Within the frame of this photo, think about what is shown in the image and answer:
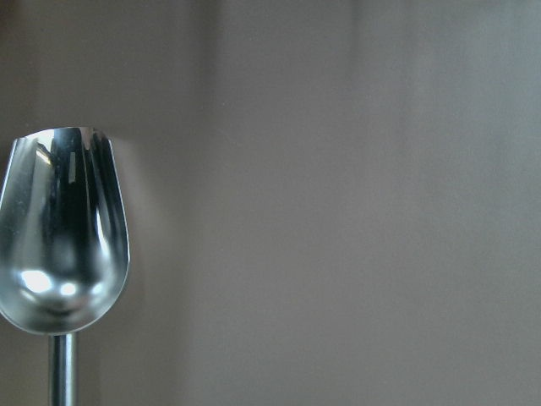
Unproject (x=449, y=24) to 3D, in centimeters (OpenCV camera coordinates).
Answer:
(13.5, -13.5, 29.7)

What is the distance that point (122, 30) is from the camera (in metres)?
0.291

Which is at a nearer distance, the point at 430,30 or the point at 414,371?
the point at 430,30

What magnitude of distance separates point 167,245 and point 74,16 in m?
0.184

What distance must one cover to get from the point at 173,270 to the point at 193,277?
1.6 cm

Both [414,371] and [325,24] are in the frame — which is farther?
[414,371]

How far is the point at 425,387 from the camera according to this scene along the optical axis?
319mm

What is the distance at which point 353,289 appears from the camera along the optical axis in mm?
311

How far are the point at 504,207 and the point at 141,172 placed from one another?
0.936ft

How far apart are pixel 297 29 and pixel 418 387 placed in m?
0.300

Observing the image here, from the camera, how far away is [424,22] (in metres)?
0.296

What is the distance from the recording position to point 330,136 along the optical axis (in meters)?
0.301

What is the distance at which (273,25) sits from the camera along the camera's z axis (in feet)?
0.963

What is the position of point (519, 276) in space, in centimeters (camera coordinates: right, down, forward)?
(20.0, 6.0, 31.4)

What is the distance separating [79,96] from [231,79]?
4.52 inches

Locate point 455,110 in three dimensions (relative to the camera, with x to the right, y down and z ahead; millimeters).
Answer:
(142, -71, 302)

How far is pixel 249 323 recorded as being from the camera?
311 millimetres

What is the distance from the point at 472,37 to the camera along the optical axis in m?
0.298

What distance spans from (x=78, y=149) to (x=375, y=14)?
24.2cm

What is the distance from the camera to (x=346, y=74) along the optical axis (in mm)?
298
